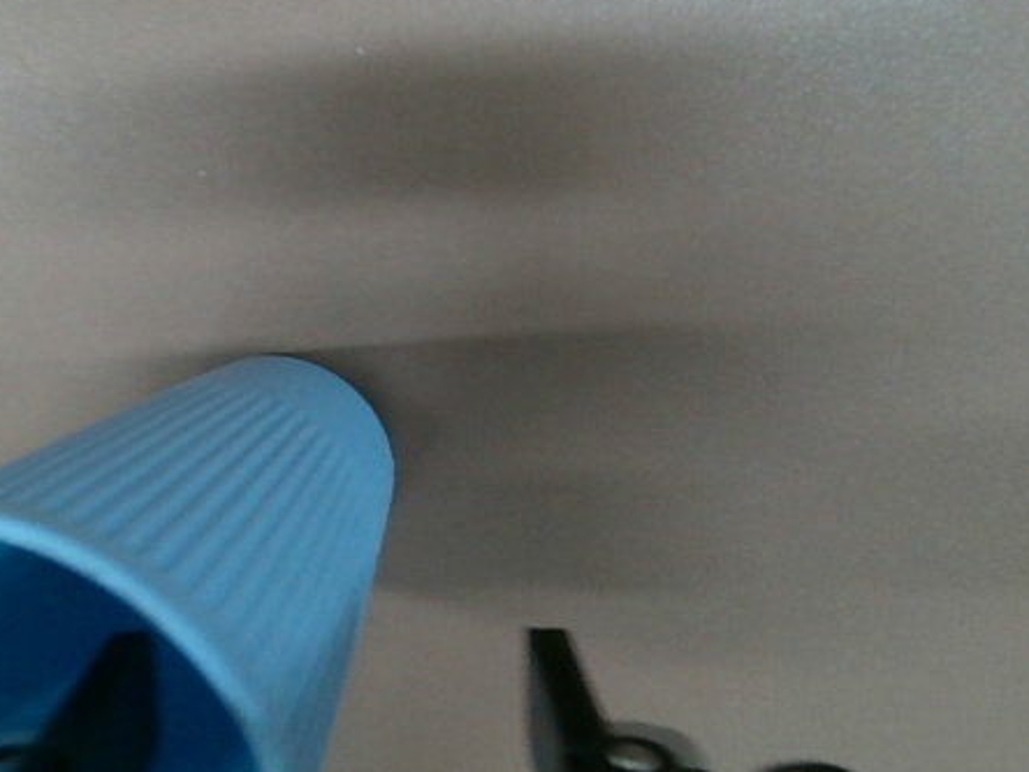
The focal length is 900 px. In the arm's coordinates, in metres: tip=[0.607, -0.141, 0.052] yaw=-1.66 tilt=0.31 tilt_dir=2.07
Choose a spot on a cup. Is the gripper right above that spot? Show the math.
Cup: pixel (186, 501)
Where the gripper would land: (338, 666)
Offset right in the picture ≈ -0.015 m
Offset up in the picture ≈ 0.043 m
Picture right, in the arm's axes = (cos(yaw), sin(yaw)) = (cos(-1.66), sin(-1.66)) = (-0.089, -0.996)
Picture up, in the arm's axes = (-sin(yaw), cos(yaw)) = (0.996, -0.089)
Move = offset right * picture right + offset up * picture up = -0.015 * (-0.089, -0.996) + 0.043 * (0.996, -0.089) = (0.044, 0.011) m
Goal = tip + move = (0.607, -0.141) + (0.044, 0.011) = (0.651, -0.130) m
Length of the move = sqrt(0.044^2 + 0.011^2) = 0.045 m
Lined up (within 0.02 m)? 0.045 >= 0.02, so no
